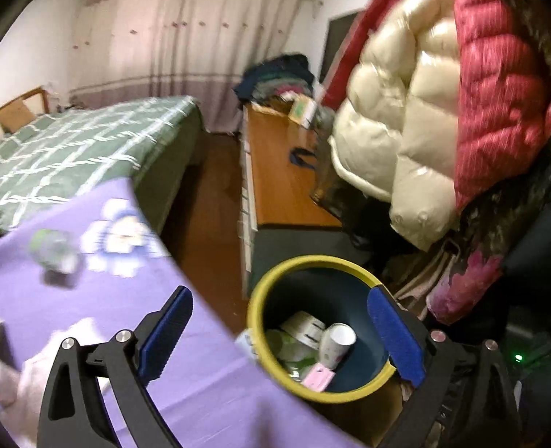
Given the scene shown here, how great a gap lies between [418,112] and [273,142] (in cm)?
91.1

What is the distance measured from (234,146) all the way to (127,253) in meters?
2.414

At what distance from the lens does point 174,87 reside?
7.079 feet

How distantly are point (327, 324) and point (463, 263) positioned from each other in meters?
0.292

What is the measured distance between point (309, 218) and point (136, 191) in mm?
647

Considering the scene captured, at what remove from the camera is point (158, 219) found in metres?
0.966

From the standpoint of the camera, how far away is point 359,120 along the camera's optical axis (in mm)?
347

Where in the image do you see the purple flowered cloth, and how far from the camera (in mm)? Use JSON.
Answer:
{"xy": [192, 407], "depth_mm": 134}

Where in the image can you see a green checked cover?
(80,142)

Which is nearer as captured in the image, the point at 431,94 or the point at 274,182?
the point at 431,94

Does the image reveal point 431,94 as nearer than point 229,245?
Yes

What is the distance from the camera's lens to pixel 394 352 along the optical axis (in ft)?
0.242

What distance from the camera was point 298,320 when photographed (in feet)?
1.313

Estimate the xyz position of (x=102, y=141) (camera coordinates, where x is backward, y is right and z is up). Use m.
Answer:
(-0.850, -0.904, 0.436)

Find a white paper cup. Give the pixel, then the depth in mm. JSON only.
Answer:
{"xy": [338, 344], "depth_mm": 357}

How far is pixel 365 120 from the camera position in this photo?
33.6 centimetres

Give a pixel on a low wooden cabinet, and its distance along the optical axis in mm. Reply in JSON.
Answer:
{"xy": [280, 178], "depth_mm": 806}

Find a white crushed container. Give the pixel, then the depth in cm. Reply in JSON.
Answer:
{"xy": [303, 326], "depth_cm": 39.0}

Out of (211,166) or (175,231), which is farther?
(211,166)

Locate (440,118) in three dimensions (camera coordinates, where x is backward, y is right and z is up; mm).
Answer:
(-223, 231, 149)

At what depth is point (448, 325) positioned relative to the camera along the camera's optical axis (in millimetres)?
268

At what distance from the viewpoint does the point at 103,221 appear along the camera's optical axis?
0.850ft

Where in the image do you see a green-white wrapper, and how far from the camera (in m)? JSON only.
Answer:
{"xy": [285, 347], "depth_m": 0.343}
